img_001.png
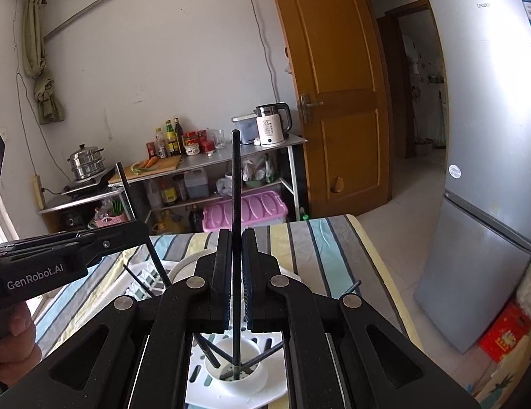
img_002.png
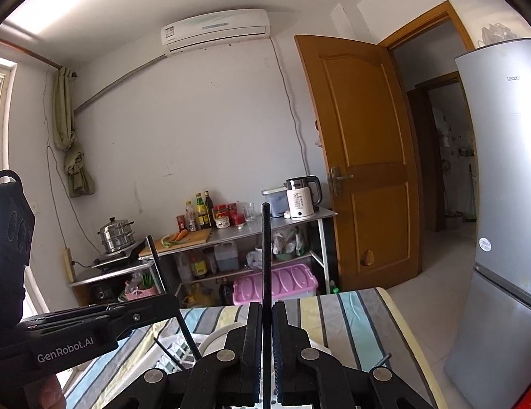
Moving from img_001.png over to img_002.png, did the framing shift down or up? up
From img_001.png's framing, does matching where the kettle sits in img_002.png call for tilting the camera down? no
